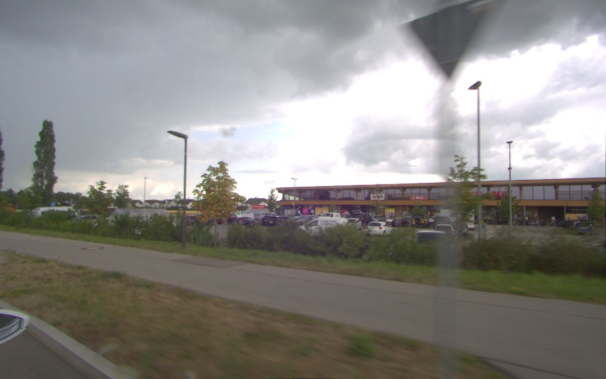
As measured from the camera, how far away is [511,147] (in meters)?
27.1

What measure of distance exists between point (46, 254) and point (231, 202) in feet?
30.0

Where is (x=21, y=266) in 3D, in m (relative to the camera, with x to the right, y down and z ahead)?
(-7.01, 1.69, 7.72)

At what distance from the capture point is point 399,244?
10.7 meters

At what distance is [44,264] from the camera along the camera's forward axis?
794 cm

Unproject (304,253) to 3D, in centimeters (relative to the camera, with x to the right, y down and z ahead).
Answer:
(5, 249, 1389)

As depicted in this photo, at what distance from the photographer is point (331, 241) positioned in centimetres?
1048

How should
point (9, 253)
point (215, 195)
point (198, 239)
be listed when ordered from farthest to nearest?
point (215, 195)
point (198, 239)
point (9, 253)

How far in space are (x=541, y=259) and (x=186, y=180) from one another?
11.5 metres

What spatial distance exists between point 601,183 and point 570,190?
433 cm

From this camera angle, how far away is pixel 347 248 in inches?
413

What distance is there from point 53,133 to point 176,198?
2849 cm

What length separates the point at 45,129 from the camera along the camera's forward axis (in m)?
57.7

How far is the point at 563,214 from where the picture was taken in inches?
2125

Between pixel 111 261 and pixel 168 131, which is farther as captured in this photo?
pixel 168 131

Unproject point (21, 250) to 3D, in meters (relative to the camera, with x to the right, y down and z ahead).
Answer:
(-9.64, 1.81, 10.59)

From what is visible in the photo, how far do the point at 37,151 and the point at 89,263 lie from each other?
2620 inches

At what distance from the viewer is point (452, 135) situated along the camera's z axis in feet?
6.17

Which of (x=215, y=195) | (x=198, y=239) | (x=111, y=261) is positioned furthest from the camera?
(x=215, y=195)

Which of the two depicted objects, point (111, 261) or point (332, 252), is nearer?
point (111, 261)

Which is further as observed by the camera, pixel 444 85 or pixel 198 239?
pixel 198 239

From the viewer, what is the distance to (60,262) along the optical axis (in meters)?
7.90

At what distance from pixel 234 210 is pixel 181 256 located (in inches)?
353
